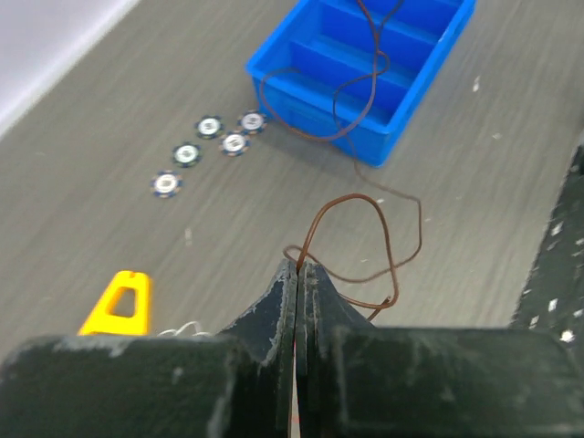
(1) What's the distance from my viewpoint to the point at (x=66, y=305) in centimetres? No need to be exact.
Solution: approximately 47 centimeters
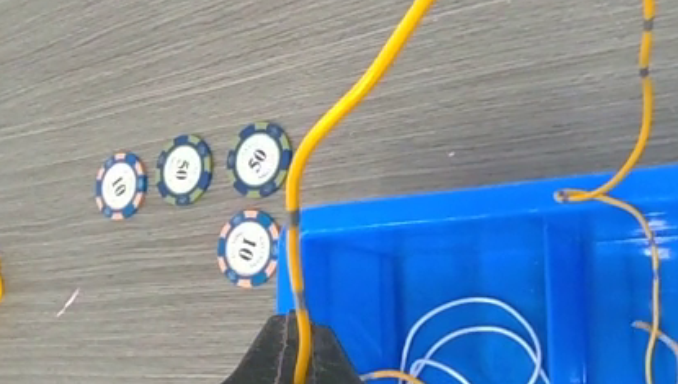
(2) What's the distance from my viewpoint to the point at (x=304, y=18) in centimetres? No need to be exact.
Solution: approximately 38 centimeters
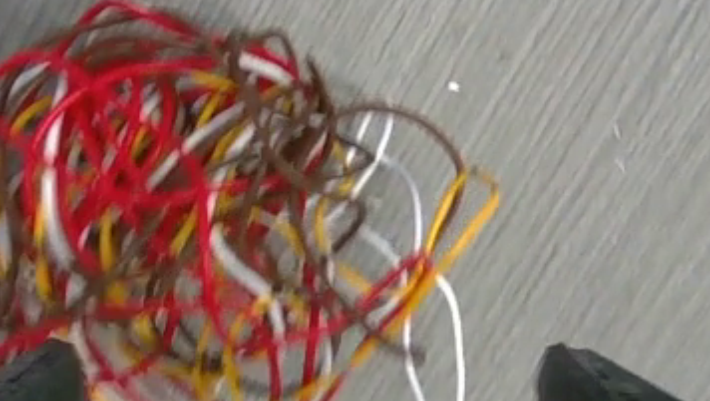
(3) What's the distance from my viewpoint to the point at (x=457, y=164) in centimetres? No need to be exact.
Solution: approximately 22 centimeters
